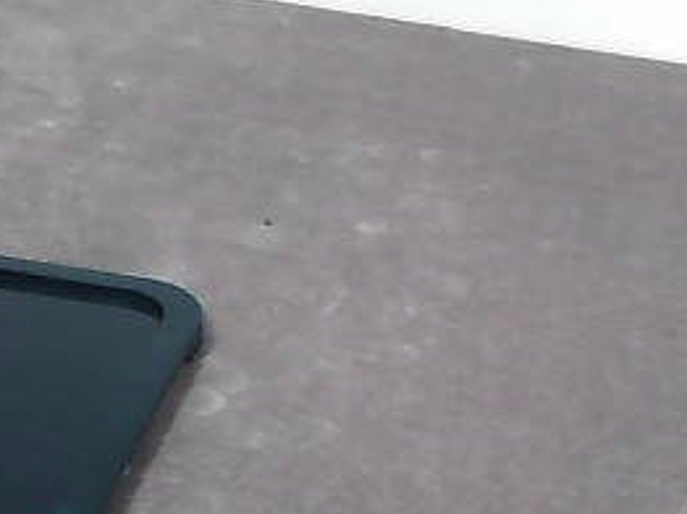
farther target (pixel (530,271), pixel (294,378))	Pixel (530,271)
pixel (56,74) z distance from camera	23 in
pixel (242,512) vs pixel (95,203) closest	Pixel (242,512)
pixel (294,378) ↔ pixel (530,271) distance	5 in
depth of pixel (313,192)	19 in
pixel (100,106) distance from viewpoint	21 in
